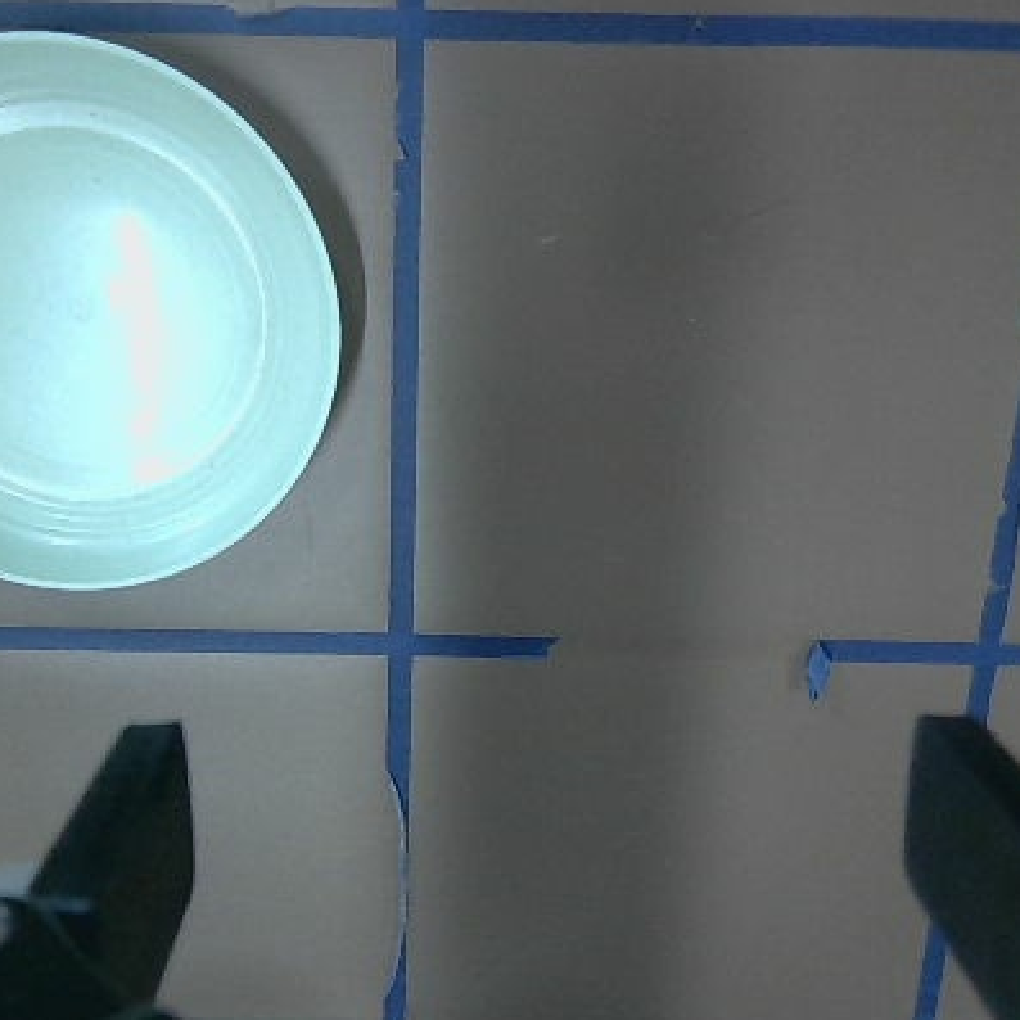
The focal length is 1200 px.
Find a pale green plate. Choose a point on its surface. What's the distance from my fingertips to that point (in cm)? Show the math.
Where the fingertips would meet: pixel (545, 750), depth ≈ 15.9 cm
Pale green plate: pixel (52, 307), depth ≈ 44.1 cm
Forward = object depth - fingertip depth = 44.1 - 15.9 = 28.2 cm
Right of the fingertips ≈ -16.1 cm
Down from the fingertips ≈ -9.4 cm
Straight-line distance = √(forward² + right² + down²) = √(28.2² + (-16.1)² + (-9.4)²) = 33.8 cm
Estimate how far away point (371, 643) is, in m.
0.49
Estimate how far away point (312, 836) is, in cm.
51.5
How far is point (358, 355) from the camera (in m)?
0.45
